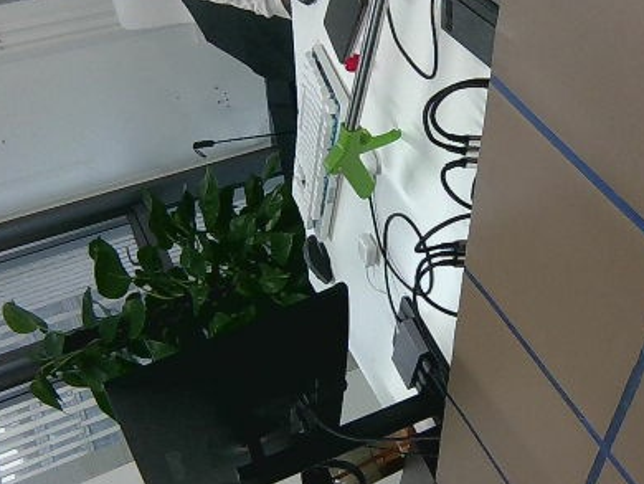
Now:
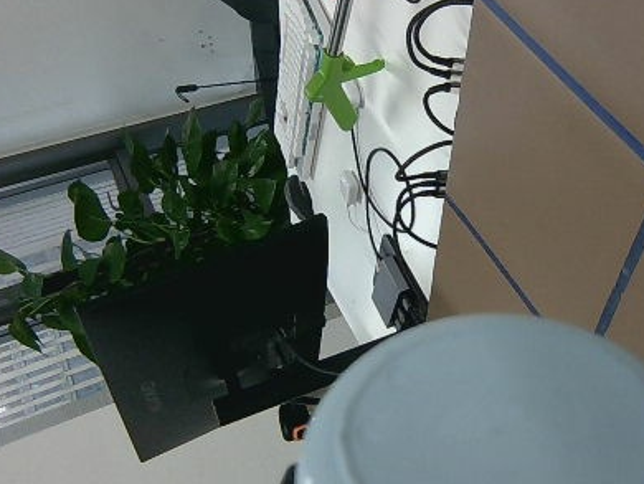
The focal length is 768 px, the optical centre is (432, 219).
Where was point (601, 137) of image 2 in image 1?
[617, 223]
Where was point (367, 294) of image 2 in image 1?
[387, 355]
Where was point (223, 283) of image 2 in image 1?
[247, 354]
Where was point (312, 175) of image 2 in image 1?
[331, 236]
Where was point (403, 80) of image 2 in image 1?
[419, 149]
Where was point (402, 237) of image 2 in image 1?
[421, 300]
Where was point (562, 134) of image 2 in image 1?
[578, 217]
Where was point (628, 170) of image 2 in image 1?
out of view
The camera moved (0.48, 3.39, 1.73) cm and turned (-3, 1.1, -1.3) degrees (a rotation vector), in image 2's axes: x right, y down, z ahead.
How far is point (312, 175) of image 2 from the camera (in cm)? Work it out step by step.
Match in image 1: (331, 236)
Lens distortion: small
Without the rotation = (331, 236) rotated by (3, -1.1, 1.3) degrees = (316, 193)
Disparity in y = 193 - 175 = 18 px
Pixels from centre = 193 - 219 = -26 px
Depth = (focal length * move down - pixels from centre * move ahead) / disparity = (768 * 3.39 - (-26) * 1.73) / 18 = (2603.52 - (-44.98)) / 18 = 2648.5 / 18 = 147.1 cm
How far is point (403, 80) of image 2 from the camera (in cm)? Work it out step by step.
Match in image 1: (419, 149)
Lens distortion: small
Without the rotation = (419, 149) rotated by (3, -1.1, 1.3) degrees = (406, 108)
Disparity in y = 108 - 80 = 28 px
Pixels from centre = 108 - 219 = -111 px
Depth = (focal length * move down - pixels from centre * move ahead) / disparity = (768 * 3.39 - (-111) * 1.73) / 28 = (2603.52 - (-192.03)) / 28 = 2795.55 / 28 = 99.8 cm
